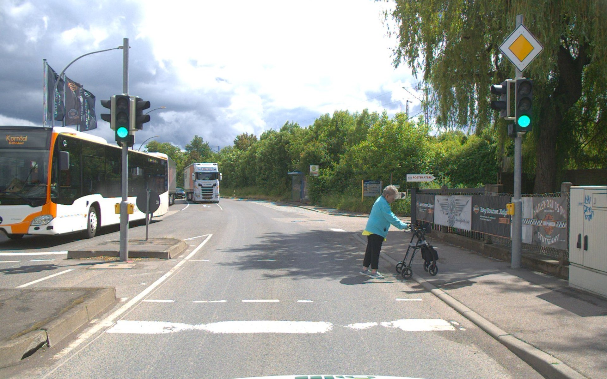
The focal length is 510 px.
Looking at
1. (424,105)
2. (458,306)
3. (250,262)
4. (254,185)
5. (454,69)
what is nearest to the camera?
(458,306)

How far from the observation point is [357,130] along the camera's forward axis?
40650 millimetres

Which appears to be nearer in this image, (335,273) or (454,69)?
(335,273)

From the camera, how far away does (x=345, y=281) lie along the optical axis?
847 cm

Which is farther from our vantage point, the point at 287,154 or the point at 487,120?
the point at 287,154

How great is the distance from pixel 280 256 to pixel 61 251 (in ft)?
17.4

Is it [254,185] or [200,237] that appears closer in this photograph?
[200,237]

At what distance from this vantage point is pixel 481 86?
17148mm

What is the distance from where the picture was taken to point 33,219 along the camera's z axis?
12626 mm

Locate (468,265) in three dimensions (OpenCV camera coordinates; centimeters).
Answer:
(294, 139, 939)

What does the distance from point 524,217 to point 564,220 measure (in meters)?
1.39

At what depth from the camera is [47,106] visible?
28127 millimetres

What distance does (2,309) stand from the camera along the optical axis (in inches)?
218

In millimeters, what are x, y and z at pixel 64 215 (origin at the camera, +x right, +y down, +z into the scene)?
(-6354, 732, 13273)

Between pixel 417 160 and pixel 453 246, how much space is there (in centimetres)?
2414

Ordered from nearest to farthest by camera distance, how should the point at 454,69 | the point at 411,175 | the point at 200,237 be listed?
the point at 200,237, the point at 454,69, the point at 411,175

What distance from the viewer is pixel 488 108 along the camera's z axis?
60.3 ft

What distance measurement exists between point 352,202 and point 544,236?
28037 mm

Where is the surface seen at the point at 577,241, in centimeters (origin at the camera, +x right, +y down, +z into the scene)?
(378, 74, 719)

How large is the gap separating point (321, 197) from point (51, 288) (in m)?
37.9

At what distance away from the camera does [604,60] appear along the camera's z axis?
1455 centimetres

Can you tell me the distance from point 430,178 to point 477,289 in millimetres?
26788

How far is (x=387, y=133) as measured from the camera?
36927 millimetres
